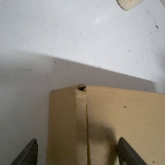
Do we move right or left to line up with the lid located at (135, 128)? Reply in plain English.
With the gripper as reference, the lid located at (135, 128) sits to the right.
